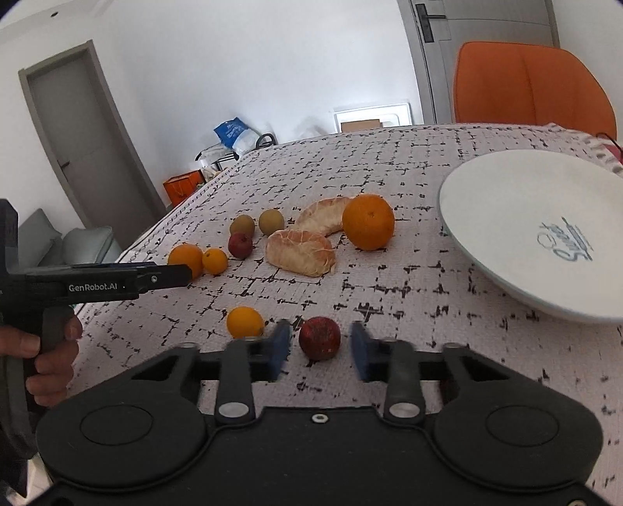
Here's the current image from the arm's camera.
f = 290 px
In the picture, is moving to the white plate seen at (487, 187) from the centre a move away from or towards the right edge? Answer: towards
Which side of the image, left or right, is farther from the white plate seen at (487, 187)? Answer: left
